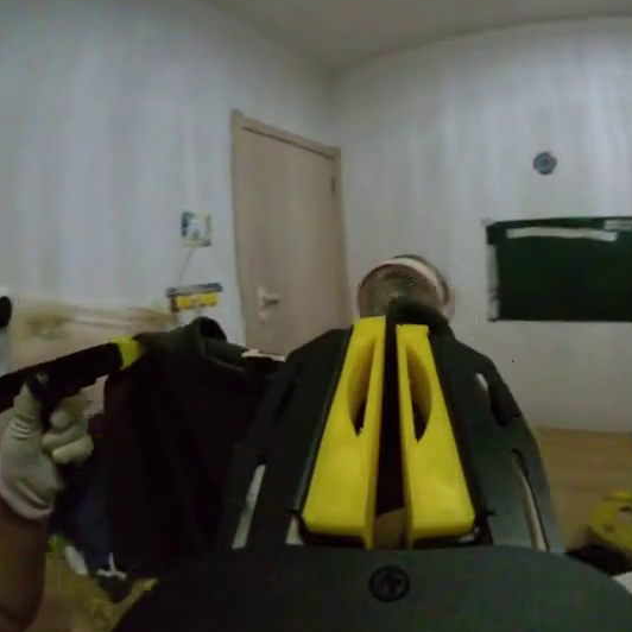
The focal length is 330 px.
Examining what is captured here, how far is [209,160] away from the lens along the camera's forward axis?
218.6 cm

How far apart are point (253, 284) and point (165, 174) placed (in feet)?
3.278

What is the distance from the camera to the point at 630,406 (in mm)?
1815

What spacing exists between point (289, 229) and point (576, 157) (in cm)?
242.3

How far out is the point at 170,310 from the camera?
2.016 meters

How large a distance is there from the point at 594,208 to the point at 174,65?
10.591 feet

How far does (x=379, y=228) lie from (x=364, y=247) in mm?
250

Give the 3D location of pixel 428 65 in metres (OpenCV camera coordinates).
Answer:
(0.899, -2.362, 2.486)

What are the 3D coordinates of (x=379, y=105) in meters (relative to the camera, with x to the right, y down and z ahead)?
(0.518, -2.073, 2.864)

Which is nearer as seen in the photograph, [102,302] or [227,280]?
[102,302]

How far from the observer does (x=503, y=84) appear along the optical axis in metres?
2.107

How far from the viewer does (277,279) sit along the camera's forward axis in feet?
8.828

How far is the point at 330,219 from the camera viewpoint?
10.464ft

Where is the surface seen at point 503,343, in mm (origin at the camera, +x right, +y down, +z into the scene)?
(1571, 232, 2492)

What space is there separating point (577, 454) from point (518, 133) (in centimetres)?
264.7

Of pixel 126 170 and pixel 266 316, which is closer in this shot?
pixel 126 170

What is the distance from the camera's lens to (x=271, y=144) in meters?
2.583

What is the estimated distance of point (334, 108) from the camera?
319.8 centimetres

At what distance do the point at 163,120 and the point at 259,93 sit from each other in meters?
0.959

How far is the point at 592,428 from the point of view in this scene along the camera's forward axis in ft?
6.744

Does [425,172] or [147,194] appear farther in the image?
[425,172]
